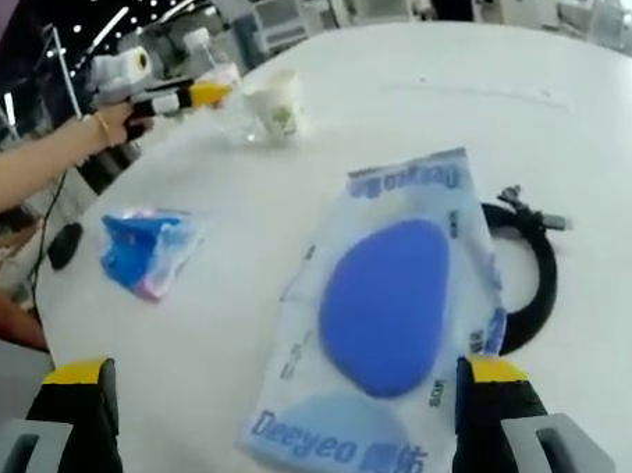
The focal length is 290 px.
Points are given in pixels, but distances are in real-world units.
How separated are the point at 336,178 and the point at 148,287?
20.3 cm

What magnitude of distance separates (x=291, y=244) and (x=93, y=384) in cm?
18.5

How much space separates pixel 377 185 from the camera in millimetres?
224

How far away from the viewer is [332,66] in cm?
55.7

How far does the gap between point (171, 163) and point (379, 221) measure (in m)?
0.391

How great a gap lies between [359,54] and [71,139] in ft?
1.941

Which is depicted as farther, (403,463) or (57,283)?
(57,283)

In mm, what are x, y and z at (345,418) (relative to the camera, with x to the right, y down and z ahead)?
(17, 88, 124)

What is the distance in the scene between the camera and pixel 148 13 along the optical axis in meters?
3.255

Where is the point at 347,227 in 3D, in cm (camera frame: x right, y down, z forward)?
(2.3, -0.7, 21.5)

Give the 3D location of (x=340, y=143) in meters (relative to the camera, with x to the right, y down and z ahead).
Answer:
(0.029, -0.104, 0.322)

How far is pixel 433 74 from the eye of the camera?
0.401m

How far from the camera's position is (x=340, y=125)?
1.158 ft

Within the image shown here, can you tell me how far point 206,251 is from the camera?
263 millimetres

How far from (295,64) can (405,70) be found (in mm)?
328

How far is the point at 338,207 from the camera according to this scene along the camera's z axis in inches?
9.09

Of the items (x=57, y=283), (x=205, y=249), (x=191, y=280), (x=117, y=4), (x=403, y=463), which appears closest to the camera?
(x=403, y=463)

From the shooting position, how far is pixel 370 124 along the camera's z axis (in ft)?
1.101

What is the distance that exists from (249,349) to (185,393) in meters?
0.057

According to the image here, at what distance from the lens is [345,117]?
36.5 centimetres

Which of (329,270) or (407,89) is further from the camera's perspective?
(407,89)

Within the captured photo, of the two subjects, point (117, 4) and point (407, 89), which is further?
point (117, 4)

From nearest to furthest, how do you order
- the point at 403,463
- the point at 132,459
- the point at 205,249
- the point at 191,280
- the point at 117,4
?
the point at 403,463, the point at 132,459, the point at 191,280, the point at 205,249, the point at 117,4
